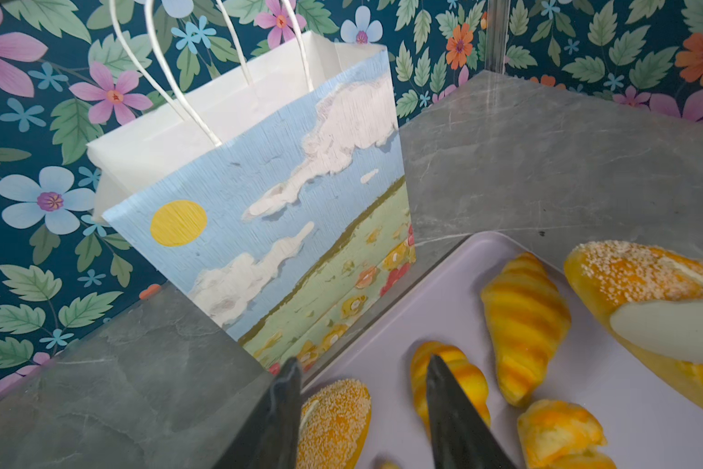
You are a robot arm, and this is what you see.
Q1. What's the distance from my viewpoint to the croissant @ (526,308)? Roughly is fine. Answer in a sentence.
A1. Its depth is about 30 centimetres.

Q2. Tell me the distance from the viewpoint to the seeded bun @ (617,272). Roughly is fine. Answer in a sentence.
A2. It's 19 centimetres away.

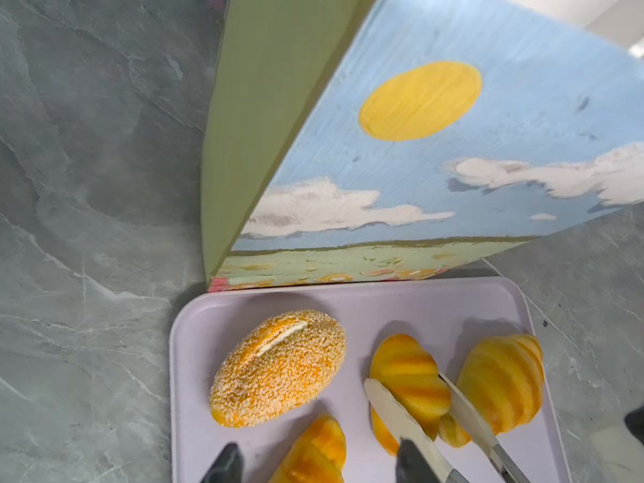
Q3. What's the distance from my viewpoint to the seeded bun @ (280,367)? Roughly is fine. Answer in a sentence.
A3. Its depth is about 25 centimetres.

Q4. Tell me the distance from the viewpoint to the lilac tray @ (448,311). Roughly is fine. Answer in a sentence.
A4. It's 38 centimetres away.

